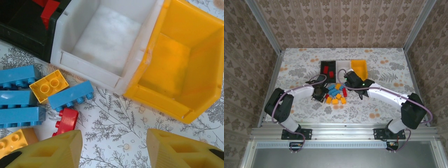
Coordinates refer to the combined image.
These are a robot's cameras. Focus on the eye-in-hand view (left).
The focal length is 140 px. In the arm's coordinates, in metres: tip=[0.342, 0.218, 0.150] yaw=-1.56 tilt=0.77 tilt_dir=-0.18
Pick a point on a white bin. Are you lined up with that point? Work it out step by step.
White bin: pixel (105, 38)
Where the gripper would land if it went straight down: (99, 131)
Error right in the image ~ 0.008 m
Error up in the image ~ 0.171 m
Image right, in the arm's axes = (cos(yaw), sin(yaw)) = (cos(-1.56), sin(-1.56)) = (0.011, -1.000)
Image up, in the arm's axes = (-sin(yaw), cos(yaw)) = (1.000, 0.011)
Move = error right * image right + error up * image up = 0.008 * (0.011, -1.000) + 0.171 * (1.000, 0.011) = (0.171, -0.006) m
Target = tip + move = (0.342, 0.218) + (0.171, -0.006) = (0.513, 0.212) m
Length of the move = sqrt(0.171**2 + (-0.006)**2) = 0.171 m
Lined up (within 0.02 m)? 0.171 >= 0.02, so no
